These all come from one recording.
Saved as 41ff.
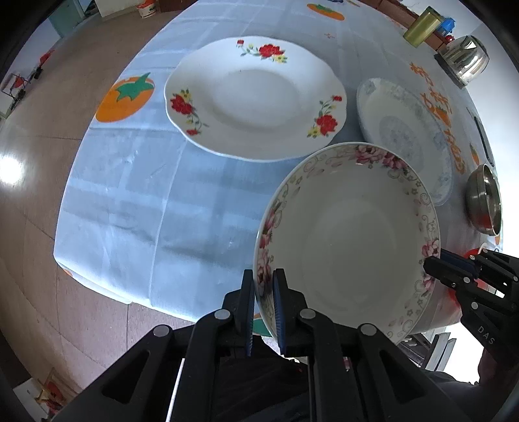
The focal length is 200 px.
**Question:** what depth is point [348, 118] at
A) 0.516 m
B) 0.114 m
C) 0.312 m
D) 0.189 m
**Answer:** D)

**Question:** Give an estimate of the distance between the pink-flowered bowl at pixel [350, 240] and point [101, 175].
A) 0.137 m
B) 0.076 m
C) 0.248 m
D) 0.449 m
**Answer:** C)

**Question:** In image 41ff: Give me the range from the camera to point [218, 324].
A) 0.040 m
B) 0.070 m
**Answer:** B)

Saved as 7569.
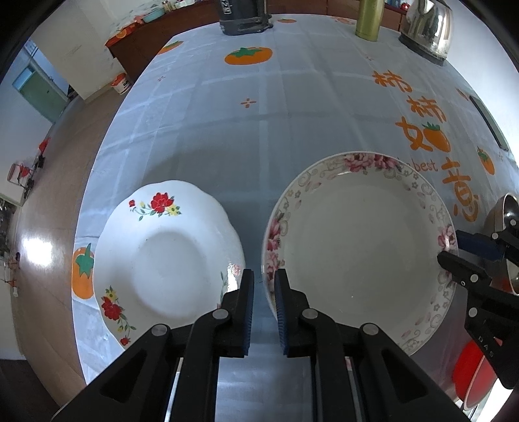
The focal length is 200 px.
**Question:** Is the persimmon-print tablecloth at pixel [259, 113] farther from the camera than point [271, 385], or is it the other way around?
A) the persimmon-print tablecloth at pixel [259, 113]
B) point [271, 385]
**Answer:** A)

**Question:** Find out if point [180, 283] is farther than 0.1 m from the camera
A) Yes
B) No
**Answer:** A)

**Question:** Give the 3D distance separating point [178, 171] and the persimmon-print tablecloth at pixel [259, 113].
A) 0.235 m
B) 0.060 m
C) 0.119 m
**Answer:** C)

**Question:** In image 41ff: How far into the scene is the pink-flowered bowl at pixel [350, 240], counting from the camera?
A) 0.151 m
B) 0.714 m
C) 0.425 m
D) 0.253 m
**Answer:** A)

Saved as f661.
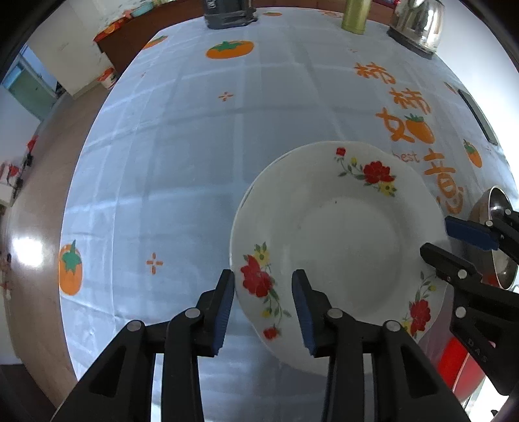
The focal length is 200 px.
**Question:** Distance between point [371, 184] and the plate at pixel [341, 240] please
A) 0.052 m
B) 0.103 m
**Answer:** A)

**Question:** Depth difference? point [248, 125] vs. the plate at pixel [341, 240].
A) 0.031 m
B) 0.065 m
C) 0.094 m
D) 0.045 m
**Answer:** B)

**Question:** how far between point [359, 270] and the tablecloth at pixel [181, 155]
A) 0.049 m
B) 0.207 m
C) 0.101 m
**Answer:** B)

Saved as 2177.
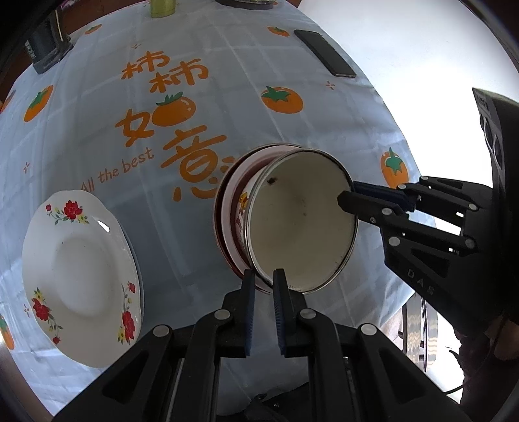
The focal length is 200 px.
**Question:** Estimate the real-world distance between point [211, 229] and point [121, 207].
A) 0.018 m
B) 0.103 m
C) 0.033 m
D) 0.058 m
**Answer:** B)

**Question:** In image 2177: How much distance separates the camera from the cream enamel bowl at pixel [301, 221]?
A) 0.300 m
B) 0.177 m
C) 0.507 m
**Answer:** B)

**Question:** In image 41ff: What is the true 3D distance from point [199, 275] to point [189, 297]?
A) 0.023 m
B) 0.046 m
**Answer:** A)

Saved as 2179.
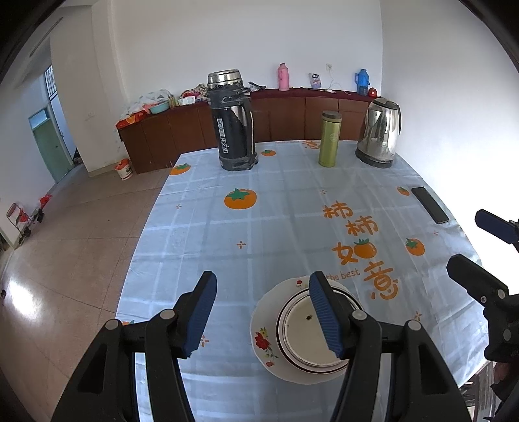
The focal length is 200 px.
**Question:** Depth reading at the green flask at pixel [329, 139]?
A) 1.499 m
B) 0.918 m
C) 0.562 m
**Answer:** C)

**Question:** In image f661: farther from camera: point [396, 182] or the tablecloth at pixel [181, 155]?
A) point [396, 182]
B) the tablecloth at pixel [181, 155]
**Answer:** B)

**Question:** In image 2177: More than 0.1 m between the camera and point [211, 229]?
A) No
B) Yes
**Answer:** B)

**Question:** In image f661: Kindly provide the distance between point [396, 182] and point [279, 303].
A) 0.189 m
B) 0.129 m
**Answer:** B)

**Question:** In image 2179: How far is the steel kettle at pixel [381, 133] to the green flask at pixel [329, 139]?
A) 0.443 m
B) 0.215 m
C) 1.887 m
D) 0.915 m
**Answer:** B)

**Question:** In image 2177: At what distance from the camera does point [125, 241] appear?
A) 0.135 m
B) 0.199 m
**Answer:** A)

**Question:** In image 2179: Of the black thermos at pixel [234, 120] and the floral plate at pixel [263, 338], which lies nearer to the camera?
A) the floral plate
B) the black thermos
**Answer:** A)

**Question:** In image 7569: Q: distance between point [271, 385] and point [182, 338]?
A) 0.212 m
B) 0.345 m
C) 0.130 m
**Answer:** C)

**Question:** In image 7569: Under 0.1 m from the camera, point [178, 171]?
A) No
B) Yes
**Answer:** A)

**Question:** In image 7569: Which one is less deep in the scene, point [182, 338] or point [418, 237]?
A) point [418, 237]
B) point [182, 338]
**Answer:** B)

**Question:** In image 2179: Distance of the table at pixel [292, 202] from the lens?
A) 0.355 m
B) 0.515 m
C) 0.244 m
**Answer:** B)

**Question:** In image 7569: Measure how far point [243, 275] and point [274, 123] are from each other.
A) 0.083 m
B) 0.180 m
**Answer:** B)

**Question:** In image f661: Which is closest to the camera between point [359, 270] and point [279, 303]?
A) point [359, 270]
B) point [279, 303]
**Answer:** B)

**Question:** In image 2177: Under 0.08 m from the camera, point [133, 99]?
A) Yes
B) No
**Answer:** B)

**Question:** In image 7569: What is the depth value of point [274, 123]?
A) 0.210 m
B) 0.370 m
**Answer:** A)

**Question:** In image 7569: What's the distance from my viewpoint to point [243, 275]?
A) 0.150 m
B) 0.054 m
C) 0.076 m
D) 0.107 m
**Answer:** D)

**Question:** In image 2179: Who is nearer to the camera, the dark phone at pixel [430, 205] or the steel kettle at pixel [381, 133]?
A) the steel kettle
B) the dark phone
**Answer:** B)

